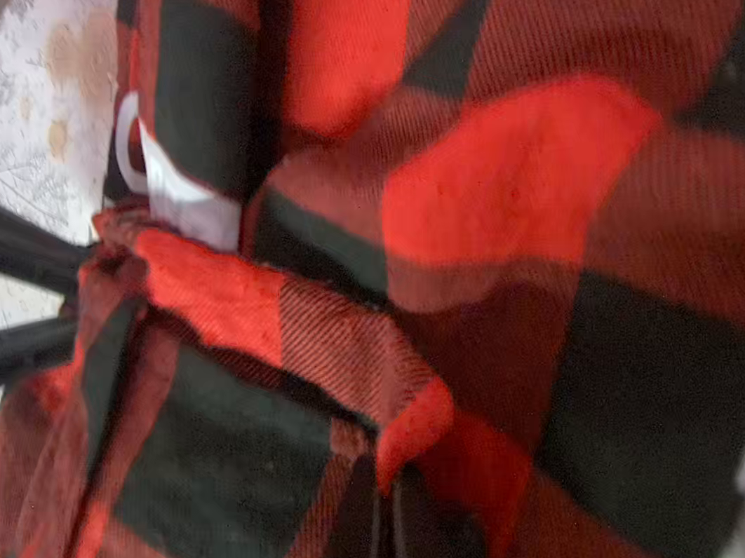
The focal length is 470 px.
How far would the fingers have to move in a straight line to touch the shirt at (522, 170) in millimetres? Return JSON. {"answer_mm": 64}
